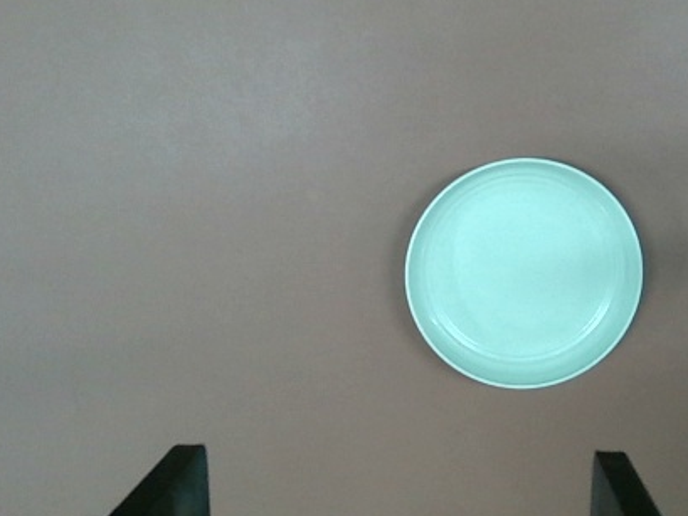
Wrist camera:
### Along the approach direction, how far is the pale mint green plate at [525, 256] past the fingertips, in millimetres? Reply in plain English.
Ignoring sideways offset, the pale mint green plate at [525, 256] is ahead of the fingertips along the approach axis by 406 millimetres.

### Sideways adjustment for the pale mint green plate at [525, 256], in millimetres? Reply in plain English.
Measured sideways from the fingers, the position of the pale mint green plate at [525, 256] is 82 millimetres to the right.

